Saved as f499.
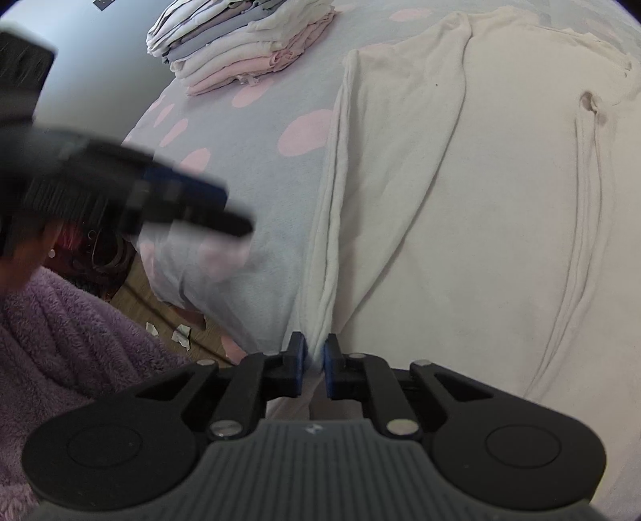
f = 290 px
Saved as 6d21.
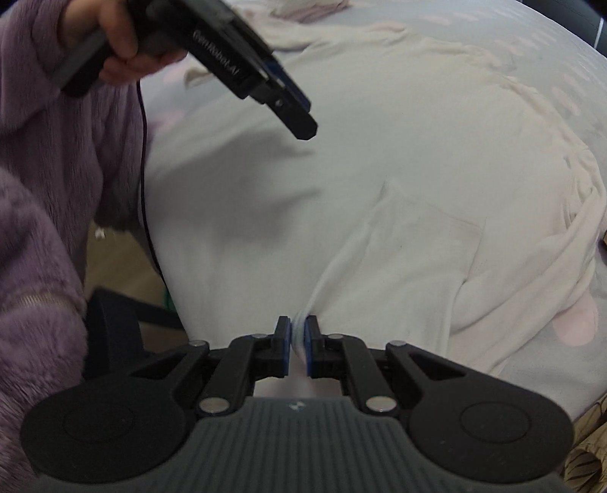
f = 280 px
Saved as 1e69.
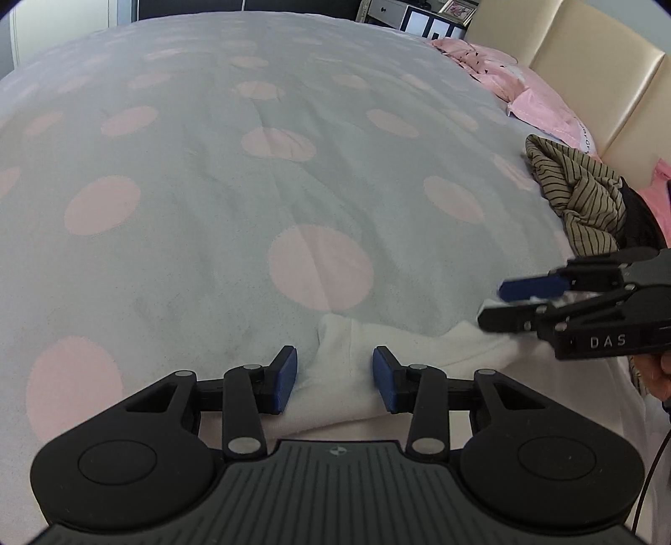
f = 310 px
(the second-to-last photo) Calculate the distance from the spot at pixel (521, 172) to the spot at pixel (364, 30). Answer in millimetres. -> ~376 mm
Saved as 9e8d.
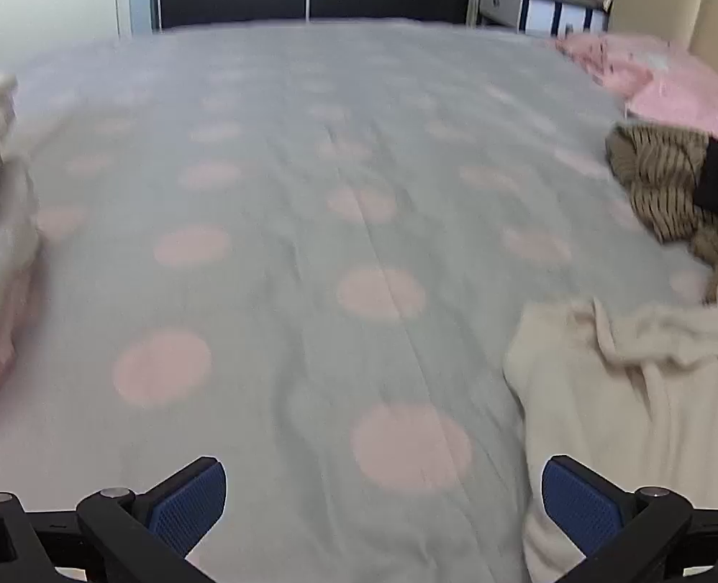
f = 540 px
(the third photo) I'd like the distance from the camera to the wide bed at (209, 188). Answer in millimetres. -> ~223 mm
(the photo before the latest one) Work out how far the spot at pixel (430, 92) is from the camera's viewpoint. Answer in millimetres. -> ~504 mm
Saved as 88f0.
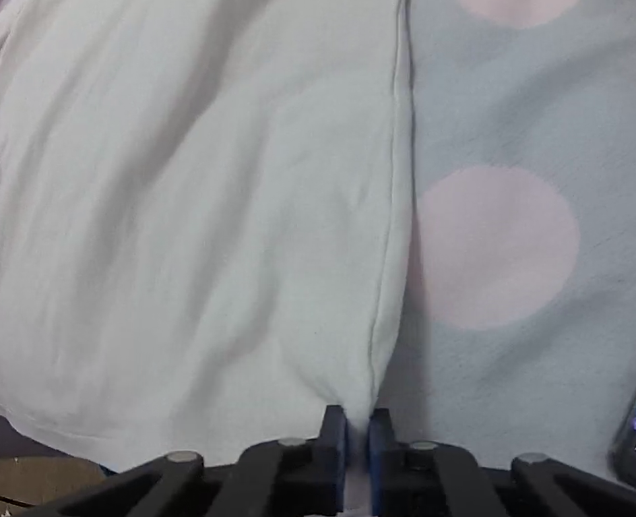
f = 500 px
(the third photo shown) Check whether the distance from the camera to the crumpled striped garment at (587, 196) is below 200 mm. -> nope
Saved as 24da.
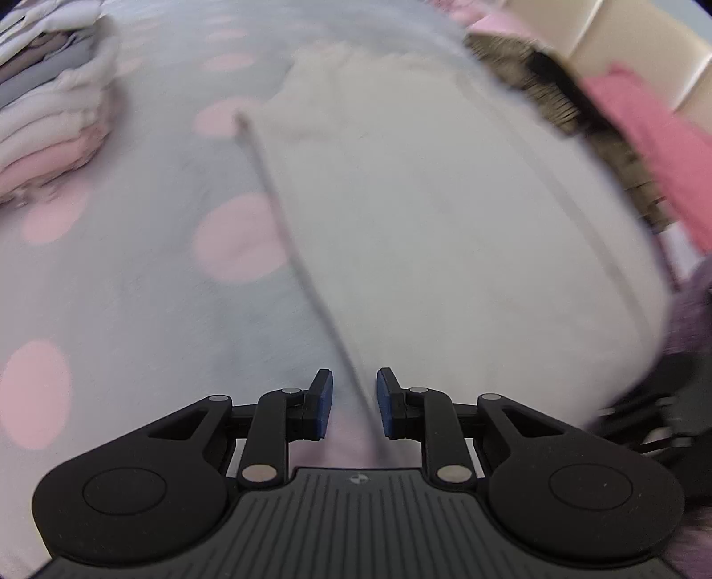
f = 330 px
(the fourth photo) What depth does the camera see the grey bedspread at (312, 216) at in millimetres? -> ~529 mm
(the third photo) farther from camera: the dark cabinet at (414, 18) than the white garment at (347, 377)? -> yep
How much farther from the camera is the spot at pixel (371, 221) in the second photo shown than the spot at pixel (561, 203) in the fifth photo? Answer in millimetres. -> 40 mm
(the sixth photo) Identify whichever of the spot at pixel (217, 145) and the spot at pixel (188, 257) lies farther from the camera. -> the spot at pixel (217, 145)
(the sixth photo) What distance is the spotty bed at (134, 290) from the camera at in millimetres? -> ~169 mm
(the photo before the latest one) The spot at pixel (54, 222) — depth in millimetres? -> ~288 mm
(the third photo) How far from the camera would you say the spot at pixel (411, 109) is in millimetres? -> ~417 mm
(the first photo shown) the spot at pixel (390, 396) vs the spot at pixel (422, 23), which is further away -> the spot at pixel (422, 23)
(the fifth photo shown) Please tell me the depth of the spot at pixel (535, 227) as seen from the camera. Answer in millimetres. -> ~182 mm
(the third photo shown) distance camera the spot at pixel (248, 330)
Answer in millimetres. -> ~168 mm
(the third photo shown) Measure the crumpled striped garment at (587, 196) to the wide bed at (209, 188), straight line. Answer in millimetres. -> ~450 mm
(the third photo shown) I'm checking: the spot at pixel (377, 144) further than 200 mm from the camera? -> yep
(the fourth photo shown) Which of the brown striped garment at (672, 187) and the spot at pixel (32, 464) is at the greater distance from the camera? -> the brown striped garment at (672, 187)
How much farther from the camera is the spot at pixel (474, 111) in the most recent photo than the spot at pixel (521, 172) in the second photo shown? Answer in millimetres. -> 155 mm
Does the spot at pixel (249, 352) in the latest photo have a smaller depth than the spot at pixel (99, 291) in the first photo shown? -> yep
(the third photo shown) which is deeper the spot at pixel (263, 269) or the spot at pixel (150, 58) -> the spot at pixel (150, 58)
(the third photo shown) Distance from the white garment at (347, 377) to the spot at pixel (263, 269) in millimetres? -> ~86 mm
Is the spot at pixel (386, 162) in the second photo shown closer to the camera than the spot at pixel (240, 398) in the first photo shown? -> nope
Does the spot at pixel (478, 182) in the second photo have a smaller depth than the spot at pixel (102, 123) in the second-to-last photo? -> yep
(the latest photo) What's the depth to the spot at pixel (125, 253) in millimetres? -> ~178 mm
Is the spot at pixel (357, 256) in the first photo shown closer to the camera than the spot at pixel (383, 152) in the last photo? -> yep
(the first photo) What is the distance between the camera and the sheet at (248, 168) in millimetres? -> ~305 mm
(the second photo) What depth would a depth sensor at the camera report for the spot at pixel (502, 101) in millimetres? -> ~265 mm
